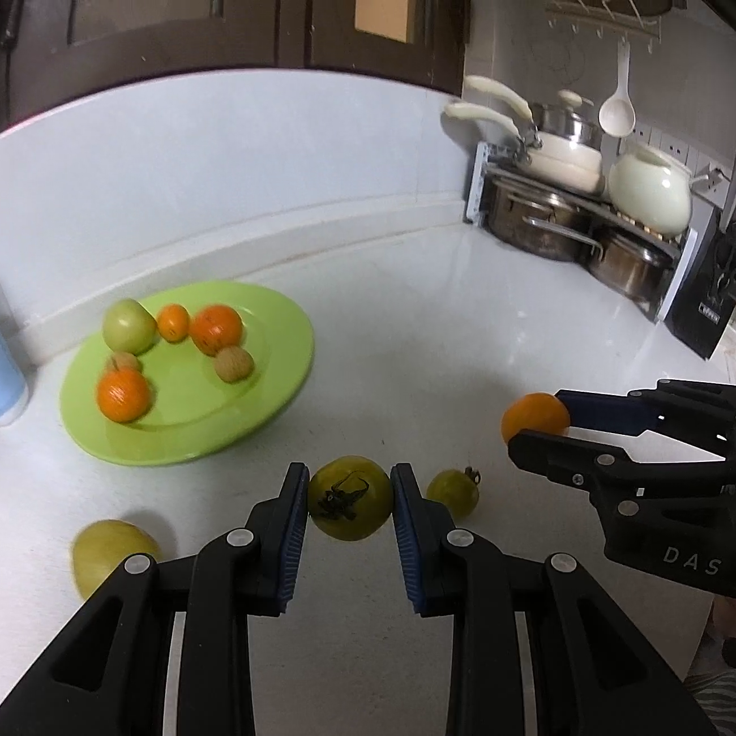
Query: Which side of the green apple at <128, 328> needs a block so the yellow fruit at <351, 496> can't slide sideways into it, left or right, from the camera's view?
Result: right
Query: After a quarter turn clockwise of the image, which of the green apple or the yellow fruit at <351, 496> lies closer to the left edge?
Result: the yellow fruit
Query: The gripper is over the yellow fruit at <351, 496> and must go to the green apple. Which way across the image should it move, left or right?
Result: left
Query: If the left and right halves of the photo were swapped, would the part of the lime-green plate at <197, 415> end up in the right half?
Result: yes
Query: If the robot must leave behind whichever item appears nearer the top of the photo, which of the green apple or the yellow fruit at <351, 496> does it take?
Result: the yellow fruit
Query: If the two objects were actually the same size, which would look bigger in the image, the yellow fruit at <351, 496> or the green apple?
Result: the yellow fruit
